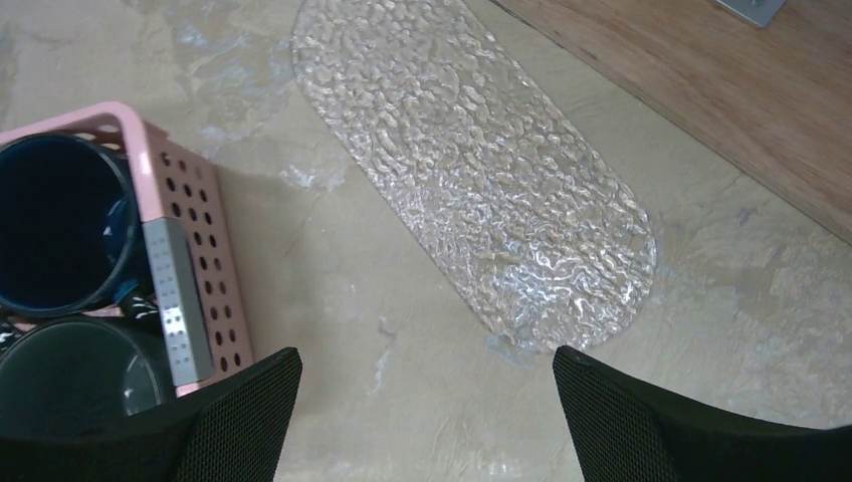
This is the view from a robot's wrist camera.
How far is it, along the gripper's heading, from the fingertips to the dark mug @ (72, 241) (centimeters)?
11
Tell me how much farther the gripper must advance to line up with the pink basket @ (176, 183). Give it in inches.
4
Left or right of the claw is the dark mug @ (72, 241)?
left
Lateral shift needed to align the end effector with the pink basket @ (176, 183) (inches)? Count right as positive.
-5
